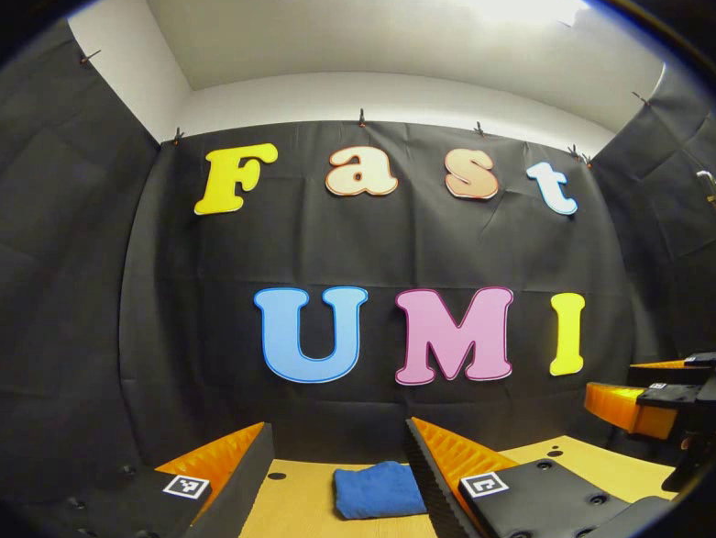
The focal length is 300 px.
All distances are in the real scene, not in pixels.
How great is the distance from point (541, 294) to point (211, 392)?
1232mm

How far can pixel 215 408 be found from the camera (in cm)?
86.5

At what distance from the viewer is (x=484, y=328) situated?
83.7 cm

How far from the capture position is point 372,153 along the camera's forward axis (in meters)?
1.092

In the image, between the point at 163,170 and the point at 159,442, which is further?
the point at 163,170

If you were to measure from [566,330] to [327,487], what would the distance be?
0.933 metres

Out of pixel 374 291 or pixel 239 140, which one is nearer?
pixel 374 291

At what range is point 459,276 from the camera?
0.905 meters

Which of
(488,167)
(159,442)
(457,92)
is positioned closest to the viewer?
(159,442)

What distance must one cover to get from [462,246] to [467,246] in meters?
0.016

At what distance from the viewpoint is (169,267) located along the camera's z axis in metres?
0.990

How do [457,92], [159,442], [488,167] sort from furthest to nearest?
[457,92]
[488,167]
[159,442]

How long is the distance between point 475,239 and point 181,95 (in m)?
2.131

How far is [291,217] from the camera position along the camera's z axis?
41.05 inches

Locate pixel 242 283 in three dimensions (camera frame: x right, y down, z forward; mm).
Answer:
(-411, 53, 986)

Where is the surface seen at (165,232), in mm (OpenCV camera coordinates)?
(-797, -192, 1029)

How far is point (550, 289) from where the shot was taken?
0.852m

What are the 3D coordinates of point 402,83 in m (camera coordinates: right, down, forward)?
(0.280, -1.241, 1.383)

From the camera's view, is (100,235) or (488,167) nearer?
(100,235)

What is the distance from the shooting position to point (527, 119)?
4.078 ft

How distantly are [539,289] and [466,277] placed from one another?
274 millimetres

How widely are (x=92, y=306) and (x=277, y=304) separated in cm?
68.2

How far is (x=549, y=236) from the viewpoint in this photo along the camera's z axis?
0.907m
